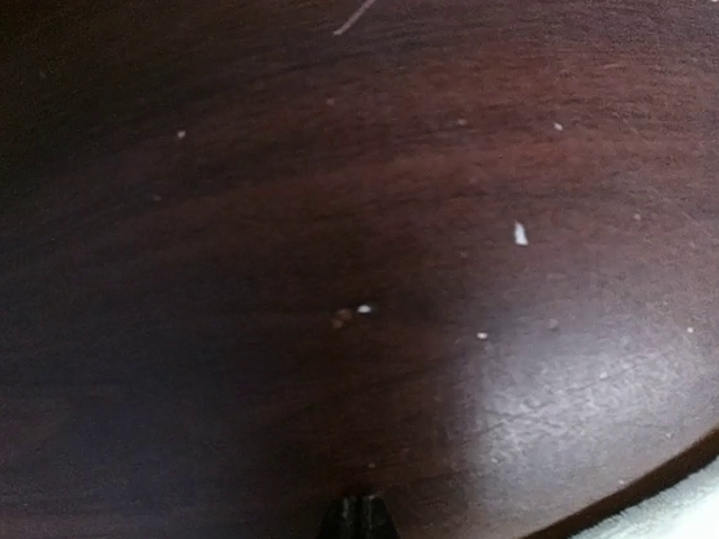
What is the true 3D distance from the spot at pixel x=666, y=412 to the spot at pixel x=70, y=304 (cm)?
14.7 centimeters
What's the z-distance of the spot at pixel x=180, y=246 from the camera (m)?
0.085 meters
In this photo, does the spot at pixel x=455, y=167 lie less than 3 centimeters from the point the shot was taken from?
nope
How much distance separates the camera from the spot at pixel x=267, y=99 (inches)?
3.2 inches
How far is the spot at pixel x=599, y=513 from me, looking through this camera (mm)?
91 millimeters
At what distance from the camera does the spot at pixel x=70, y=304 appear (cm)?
8.7 centimeters
